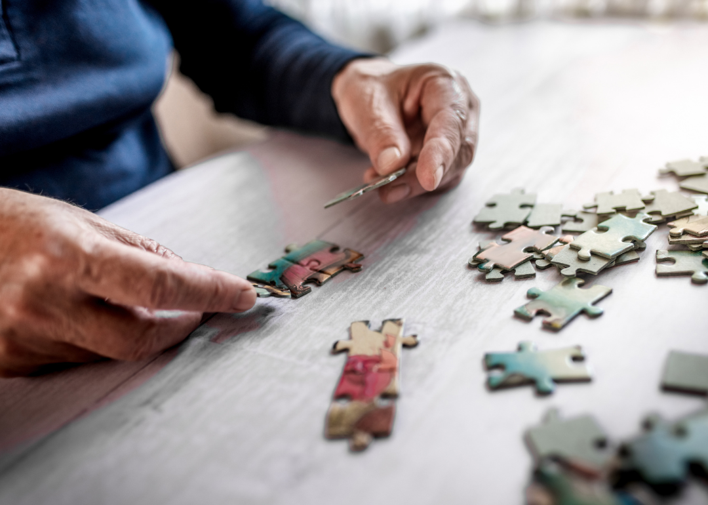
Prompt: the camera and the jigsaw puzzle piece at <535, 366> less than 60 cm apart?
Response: yes

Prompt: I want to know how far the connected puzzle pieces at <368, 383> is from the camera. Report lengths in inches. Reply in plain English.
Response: Seen from the camera, the connected puzzle pieces at <368, 383> lies at a depth of 10.9 in.

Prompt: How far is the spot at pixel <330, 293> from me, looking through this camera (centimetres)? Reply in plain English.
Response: The camera is separated from the spot at pixel <330, 293> by 33.8 cm.

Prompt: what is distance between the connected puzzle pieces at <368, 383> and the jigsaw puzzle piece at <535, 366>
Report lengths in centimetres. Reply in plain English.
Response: Measured point to point, the connected puzzle pieces at <368, 383> and the jigsaw puzzle piece at <535, 366> are 6.2 cm apart.

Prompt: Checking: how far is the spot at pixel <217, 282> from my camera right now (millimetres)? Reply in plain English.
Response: The spot at pixel <217, 282> has a depth from the camera of 307 mm.

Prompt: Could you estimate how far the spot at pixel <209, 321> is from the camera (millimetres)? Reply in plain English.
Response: The depth of the spot at pixel <209, 321> is 331 mm.

